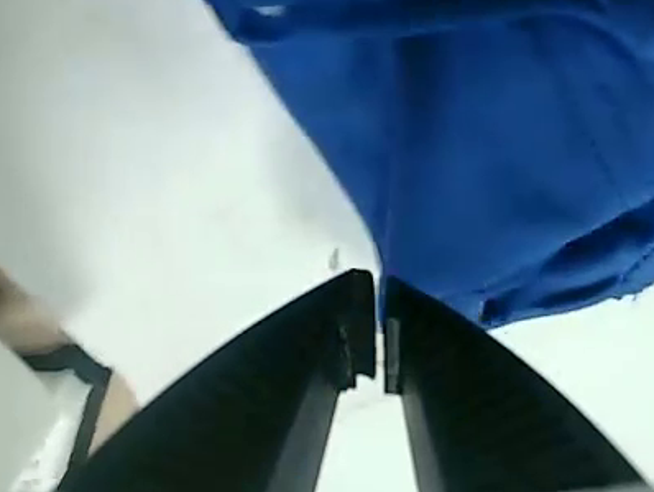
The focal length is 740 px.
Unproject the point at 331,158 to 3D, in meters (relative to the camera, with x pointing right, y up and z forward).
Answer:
(0.001, 0.021, 0.180)

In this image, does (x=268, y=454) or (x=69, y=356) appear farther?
(x=69, y=356)

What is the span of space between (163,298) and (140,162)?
4.4cm

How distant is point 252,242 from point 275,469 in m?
0.123

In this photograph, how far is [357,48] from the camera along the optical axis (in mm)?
161

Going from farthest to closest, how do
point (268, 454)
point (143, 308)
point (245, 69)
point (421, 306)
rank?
point (143, 308) > point (245, 69) > point (421, 306) > point (268, 454)

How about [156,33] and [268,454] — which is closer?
[268,454]

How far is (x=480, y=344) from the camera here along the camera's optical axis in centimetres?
11.5

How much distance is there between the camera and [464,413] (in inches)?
3.92

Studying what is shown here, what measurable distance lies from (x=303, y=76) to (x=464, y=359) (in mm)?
84

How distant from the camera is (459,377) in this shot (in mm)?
108

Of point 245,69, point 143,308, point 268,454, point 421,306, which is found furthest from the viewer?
point 143,308

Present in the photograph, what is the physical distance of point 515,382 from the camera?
0.104 metres

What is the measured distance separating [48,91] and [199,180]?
0.043 metres

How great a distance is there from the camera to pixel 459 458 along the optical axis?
3.60 inches

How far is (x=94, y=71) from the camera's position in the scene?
19.1 centimetres

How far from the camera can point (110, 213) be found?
0.699 feet

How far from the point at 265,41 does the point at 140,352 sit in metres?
0.116

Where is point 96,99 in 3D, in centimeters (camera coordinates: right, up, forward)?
(-5.8, 3.8, 19.5)

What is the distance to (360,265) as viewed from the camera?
205mm

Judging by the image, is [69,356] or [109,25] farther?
[69,356]

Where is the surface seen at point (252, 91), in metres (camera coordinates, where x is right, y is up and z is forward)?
(-0.018, 0.038, 0.184)
